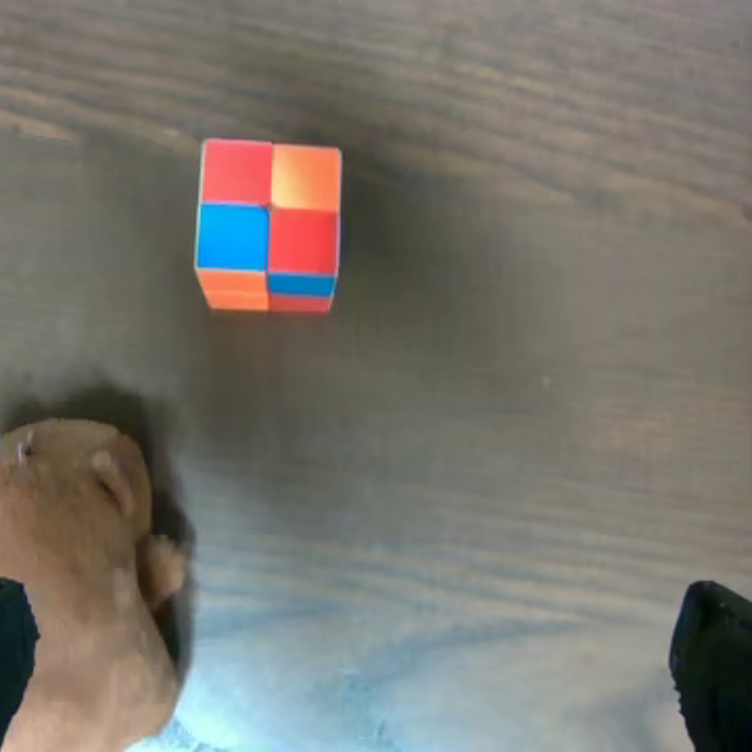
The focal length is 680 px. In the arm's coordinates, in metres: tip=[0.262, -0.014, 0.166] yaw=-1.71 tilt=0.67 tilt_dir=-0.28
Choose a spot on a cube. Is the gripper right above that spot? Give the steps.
Cube: at (270, 184)
Going straight down, the gripper lands at: (290, 555)
Gap right in the picture ≈ -0.012 m
Gap up in the picture ≈ 0.129 m
Picture right, in the arm's axes = (cos(yaw), sin(yaw)) = (cos(-1.71), sin(-1.71)) = (-0.139, -0.990)
Picture up, in the arm's axes = (-sin(yaw), cos(yaw)) = (0.990, -0.139)
Move = gap right × picture right + gap up × picture up = -0.012 × (-0.139, -0.990) + 0.129 × (0.990, -0.139) = (0.129, -0.006) m
Target = tip + move = (0.262, -0.014) + (0.129, -0.006) = (0.391, -0.020) m
Length of the move = √(0.129² + (-0.006)²) = 0.129 m
Lined up (within 0.02 m)? 0.129 ≥ 0.02, so no
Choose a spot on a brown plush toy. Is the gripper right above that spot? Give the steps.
Brown plush toy: at (34, 514)
Going straight down, the gripper lands at: (290, 555)
Gap right in the picture ≈ -0.075 m
Gap up in the picture ≈ 0.014 m
Picture right, in the arm's axes = (cos(yaw), sin(yaw)) = (cos(-1.71), sin(-1.71)) = (-0.139, -0.990)
Picture up, in the arm's axes = (-sin(yaw), cos(yaw)) = (0.990, -0.139)
Move = gap right × picture right + gap up × picture up = -0.075 × (-0.139, -0.990) + 0.014 × (0.990, -0.139) = (0.024, 0.072) m
Target = tip + move = (0.262, -0.014) + (0.024, 0.072) = (0.286, 0.058) m
Length of the move = √(0.024² + 0.072²) = 0.076 m
Lined up (within 0.02 m)? 0.076 ≥ 0.02, so no
